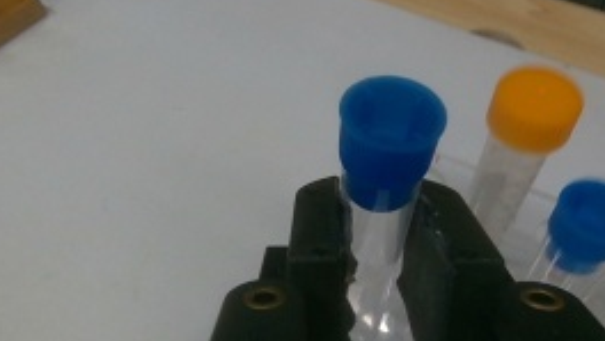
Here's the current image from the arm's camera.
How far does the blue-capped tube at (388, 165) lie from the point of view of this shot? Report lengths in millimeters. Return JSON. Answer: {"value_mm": 67}
